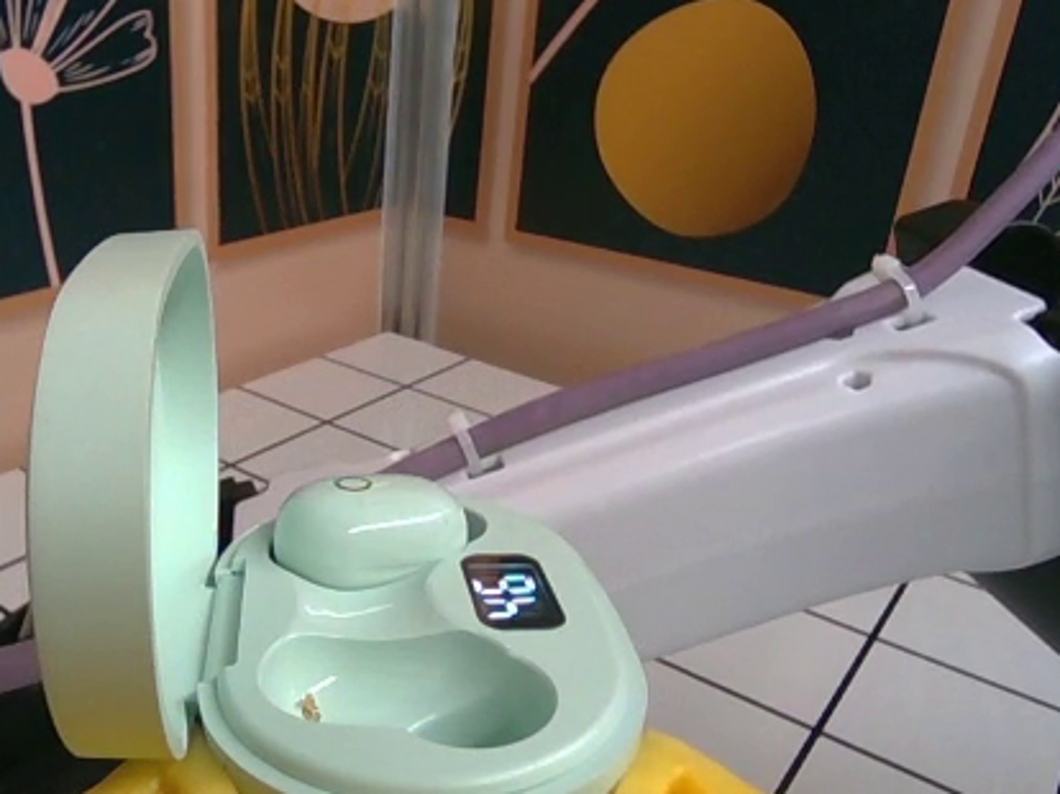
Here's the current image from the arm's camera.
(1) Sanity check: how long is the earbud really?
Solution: Around 21 millimetres.
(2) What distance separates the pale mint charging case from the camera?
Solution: Around 96 millimetres.
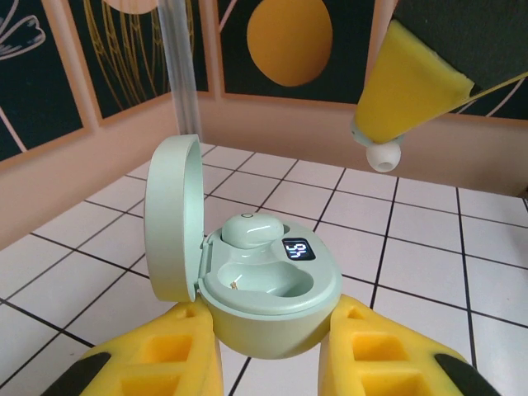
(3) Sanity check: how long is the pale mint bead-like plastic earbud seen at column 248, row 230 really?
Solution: Around 20 millimetres.
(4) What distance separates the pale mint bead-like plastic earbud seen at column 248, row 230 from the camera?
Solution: Around 104 millimetres.
